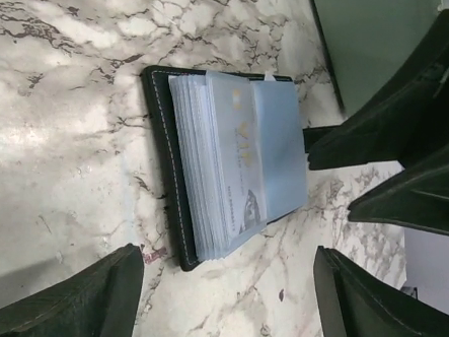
**Question:** Current distance from fingertips to the holder at (163,152), in millimetres?
**Answer:** 76 mm

**Question:** how much to nudge the hand left or right for the cards at (240,161)
In millimetres, please.
**Answer:** right 4 mm

**Question:** How much more must the gripper move forward for its fingers to be level with the cards at (240,161), in millimetres?
**Answer:** 85 mm

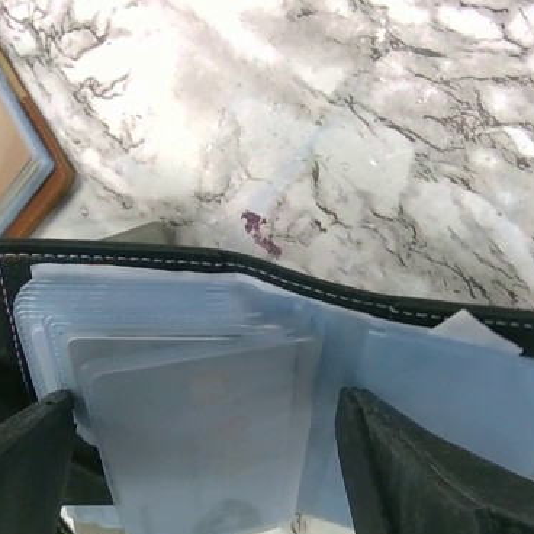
**Question:** Current distance from fingertips to the credit cards at (200,476), in millimetres?
**Answer:** 27 mm

